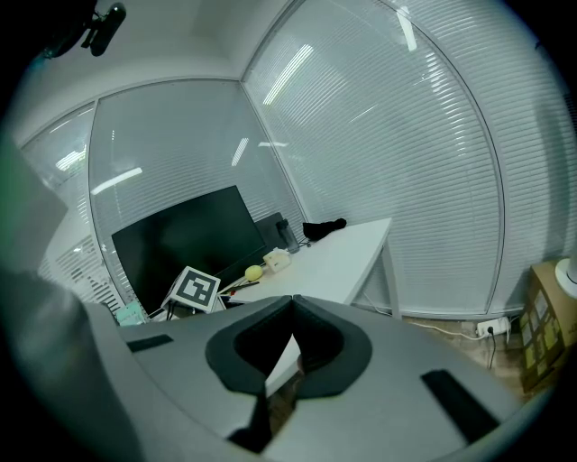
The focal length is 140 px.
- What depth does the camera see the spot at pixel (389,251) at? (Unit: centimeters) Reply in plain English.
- Relative to the camera, the spot at pixel (389,251) sits at a depth of 56.4 cm.
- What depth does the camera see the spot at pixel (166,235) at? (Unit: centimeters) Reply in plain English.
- Relative to the camera, the spot at pixel (166,235) sits at a depth of 43.8 cm.
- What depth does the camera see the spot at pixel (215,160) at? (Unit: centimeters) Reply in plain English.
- Relative to the camera, the spot at pixel (215,160) sits at a depth of 76.0 cm.
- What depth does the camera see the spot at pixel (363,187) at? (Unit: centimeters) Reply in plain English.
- Relative to the camera, the spot at pixel (363,187) sits at a depth of 66.1 cm.
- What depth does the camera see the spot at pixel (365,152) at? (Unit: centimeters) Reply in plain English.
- Relative to the camera, the spot at pixel (365,152) sits at a depth of 57.9 cm.
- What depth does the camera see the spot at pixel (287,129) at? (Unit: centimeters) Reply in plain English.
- Relative to the camera, the spot at pixel (287,129) sits at a depth of 85.1 cm.
